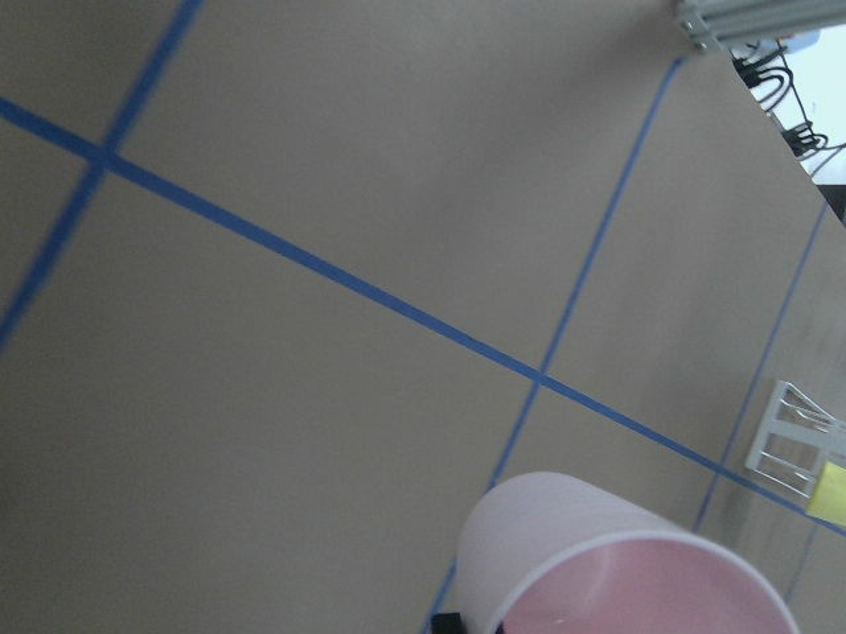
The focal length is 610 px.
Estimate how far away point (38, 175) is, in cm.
32.0
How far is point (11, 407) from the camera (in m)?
0.330
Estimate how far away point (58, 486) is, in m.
0.351
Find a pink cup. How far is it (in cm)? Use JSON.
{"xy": [562, 558], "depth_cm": 14.9}
